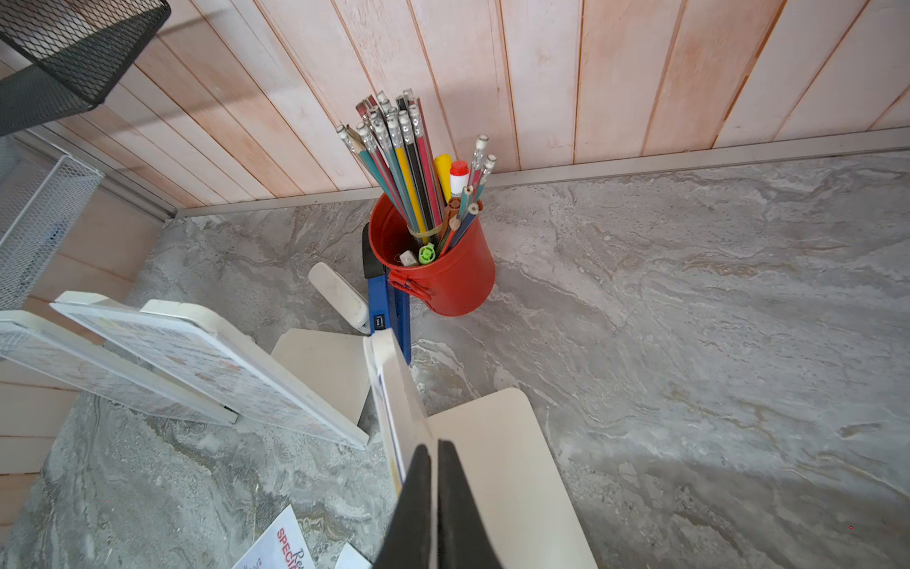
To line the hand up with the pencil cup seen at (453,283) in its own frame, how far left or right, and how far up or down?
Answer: right 0.012 m, down 0.041 m
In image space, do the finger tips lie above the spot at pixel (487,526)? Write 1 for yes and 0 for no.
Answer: 1
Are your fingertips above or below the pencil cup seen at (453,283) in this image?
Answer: below
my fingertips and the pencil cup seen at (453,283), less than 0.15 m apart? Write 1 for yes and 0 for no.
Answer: 0
